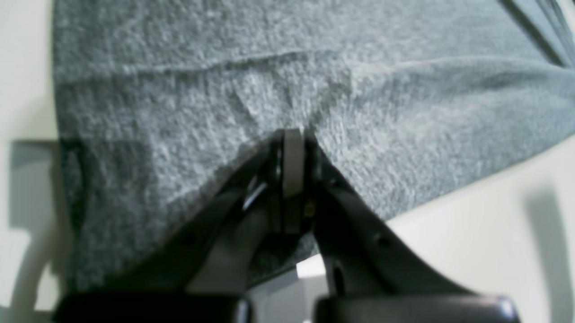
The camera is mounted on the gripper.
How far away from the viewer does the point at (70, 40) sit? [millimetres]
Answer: 108 mm
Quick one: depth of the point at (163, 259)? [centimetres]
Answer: 5.6 cm
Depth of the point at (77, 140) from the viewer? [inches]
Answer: 3.9 in
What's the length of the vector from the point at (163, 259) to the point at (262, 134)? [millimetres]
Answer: 73 mm
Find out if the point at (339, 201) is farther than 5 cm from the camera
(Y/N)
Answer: Y
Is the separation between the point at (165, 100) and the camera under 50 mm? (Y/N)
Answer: N
